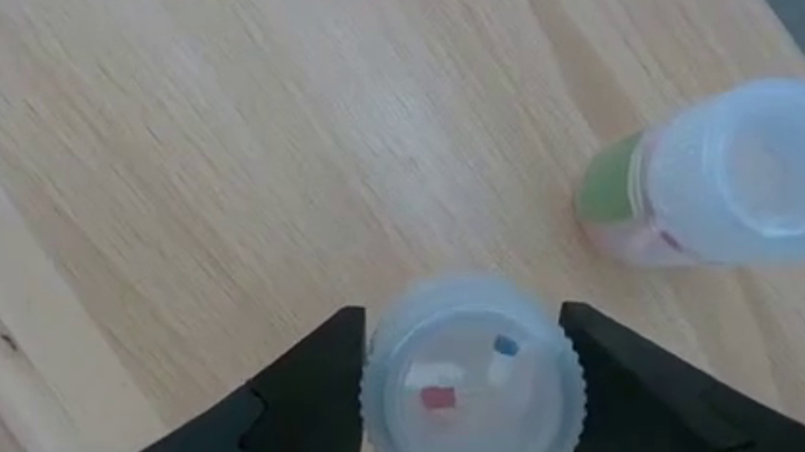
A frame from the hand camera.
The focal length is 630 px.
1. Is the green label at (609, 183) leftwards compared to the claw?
No
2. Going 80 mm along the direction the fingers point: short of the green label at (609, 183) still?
No
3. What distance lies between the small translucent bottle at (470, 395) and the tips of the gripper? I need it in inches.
0.8
